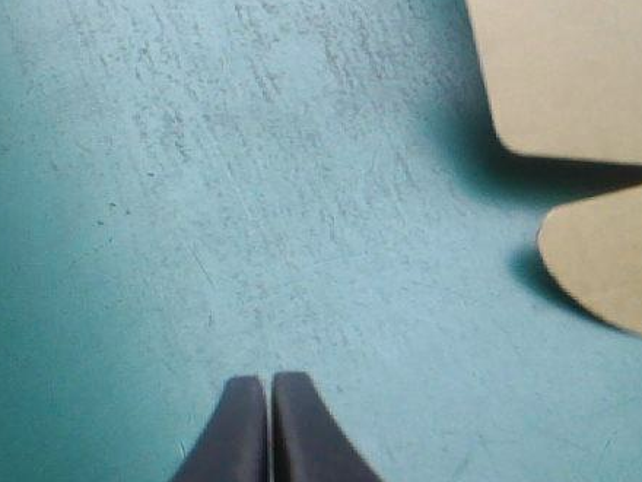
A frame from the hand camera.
**Not the pixel distance, the real one: how far is the surface at <342, 100> from the surface at <448, 227>?
a) 11 cm
b) 6 cm**
a)

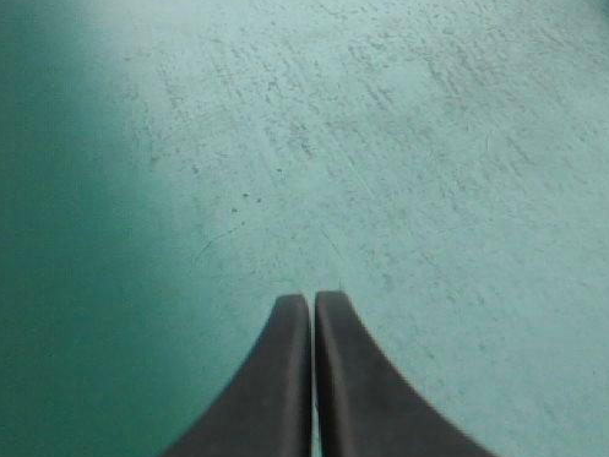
**Not the pixel distance, the real one: how far is the surface at <98, 12> from the surface at <79, 177>?
a) 22 cm
b) 41 cm**
a)

